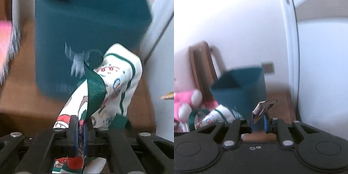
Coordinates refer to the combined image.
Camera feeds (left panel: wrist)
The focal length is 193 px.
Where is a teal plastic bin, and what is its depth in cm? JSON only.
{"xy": [90, 26], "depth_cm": 28.2}
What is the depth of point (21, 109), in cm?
46.9
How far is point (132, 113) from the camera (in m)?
0.523
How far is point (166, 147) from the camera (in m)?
0.079
